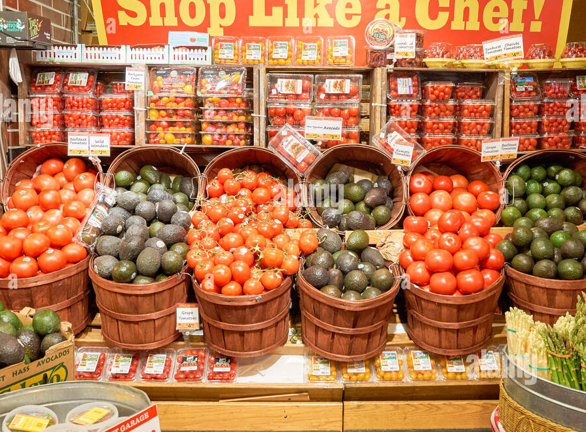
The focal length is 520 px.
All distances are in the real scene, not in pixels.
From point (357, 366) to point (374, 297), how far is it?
447 millimetres

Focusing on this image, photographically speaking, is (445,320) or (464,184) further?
(464,184)

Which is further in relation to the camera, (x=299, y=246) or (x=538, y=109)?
(x=538, y=109)

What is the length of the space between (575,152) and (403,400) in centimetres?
193

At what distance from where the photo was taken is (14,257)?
277 centimetres

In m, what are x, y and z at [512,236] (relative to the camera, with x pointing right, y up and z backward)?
(1.26, -0.12, -2.92)

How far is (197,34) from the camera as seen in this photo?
11.7 feet

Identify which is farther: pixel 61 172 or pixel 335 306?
pixel 61 172

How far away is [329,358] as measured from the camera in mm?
2636

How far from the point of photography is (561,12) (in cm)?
446

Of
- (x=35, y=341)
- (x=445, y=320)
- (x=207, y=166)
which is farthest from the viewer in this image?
(x=207, y=166)

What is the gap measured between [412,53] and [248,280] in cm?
197

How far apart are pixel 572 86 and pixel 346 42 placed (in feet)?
5.24

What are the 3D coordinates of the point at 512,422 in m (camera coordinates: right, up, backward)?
(0.88, -0.82, -2.01)

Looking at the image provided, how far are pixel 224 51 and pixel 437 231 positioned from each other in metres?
1.86

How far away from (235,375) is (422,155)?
1770 mm

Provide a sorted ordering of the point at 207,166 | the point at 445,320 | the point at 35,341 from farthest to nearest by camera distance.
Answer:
1. the point at 207,166
2. the point at 445,320
3. the point at 35,341

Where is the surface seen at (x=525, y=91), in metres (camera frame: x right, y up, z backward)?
(1.59, 0.85, -3.50)

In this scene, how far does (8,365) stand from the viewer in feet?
6.42

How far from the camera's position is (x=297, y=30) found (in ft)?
14.8

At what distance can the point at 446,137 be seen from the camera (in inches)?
138

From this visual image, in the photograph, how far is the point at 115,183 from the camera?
3328mm

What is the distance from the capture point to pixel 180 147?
341cm
